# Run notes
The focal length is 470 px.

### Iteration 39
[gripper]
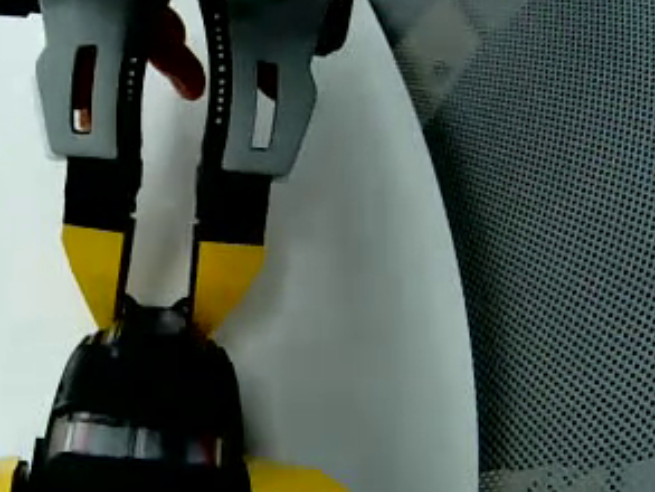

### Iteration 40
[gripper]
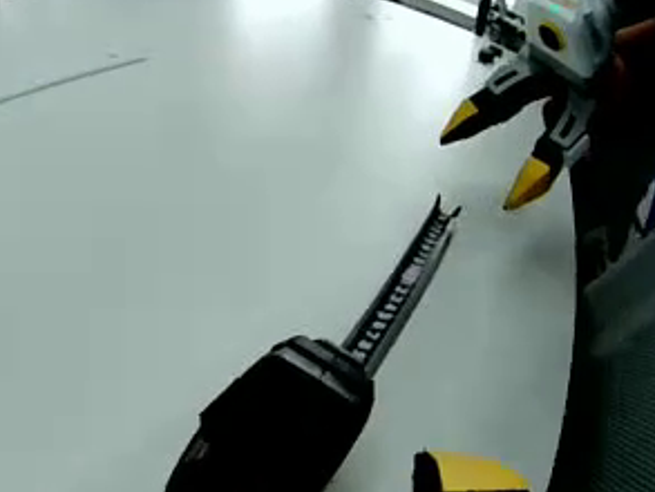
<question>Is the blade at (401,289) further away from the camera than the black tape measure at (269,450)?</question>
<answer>yes</answer>
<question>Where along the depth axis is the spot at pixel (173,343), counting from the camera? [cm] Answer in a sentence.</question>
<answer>From the lens, the spot at pixel (173,343) is about 24 centimetres away.</answer>
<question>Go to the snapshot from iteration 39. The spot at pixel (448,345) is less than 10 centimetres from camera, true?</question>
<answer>no</answer>
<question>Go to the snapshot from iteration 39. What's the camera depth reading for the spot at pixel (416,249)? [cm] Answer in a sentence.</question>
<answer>The photo places the spot at pixel (416,249) at a depth of 23 centimetres.</answer>
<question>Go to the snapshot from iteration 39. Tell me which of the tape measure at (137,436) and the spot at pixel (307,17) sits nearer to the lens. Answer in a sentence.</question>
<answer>Weighing the tape measure at (137,436) against the spot at pixel (307,17) for camera distance, the nearer is the tape measure at (137,436).</answer>
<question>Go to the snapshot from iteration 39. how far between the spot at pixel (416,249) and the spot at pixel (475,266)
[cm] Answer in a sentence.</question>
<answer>The distance separating the spot at pixel (416,249) and the spot at pixel (475,266) is roughly 5 centimetres.</answer>
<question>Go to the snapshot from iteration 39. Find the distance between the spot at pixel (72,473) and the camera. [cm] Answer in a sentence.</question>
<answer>From where the picture was taken, the spot at pixel (72,473) is about 8 centimetres away.</answer>
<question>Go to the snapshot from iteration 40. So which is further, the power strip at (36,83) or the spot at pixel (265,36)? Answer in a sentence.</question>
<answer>Out of the power strip at (36,83) and the spot at pixel (265,36), the one further from the camera is the spot at pixel (265,36).</answer>
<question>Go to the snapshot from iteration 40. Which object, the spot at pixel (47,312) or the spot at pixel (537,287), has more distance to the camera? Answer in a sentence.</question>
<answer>Between the spot at pixel (47,312) and the spot at pixel (537,287), the object deeper in the scene is the spot at pixel (537,287).</answer>
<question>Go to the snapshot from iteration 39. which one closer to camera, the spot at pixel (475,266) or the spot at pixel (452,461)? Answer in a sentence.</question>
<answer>Checking the spot at pixel (475,266) against the spot at pixel (452,461), the one with less depth is the spot at pixel (452,461).</answer>
